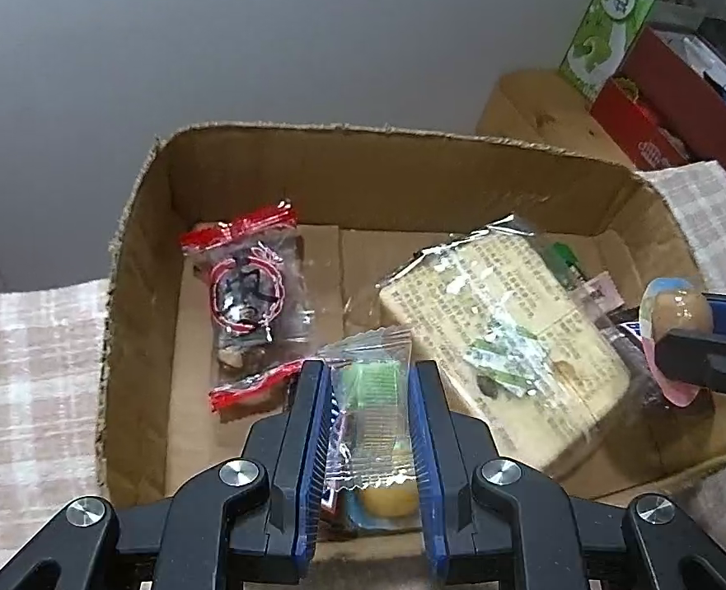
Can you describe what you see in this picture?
Your dark two-jawed gripper is holding a small clear wrapper with something green in it, over a cardboard box of packaged snacks that sits on a checked cloth.

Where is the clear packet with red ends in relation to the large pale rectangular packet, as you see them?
The packet with red ends is to the left of the large pale packet, inside the same cardboard box.

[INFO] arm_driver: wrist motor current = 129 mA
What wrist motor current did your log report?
129 mA

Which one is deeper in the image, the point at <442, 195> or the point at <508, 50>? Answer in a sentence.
As for the point at <508, 50> and the point at <442, 195>, the farther away is the point at <508, 50>.

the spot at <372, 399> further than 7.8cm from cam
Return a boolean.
true

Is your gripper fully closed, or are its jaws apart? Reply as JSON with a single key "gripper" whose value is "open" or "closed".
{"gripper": "open"}

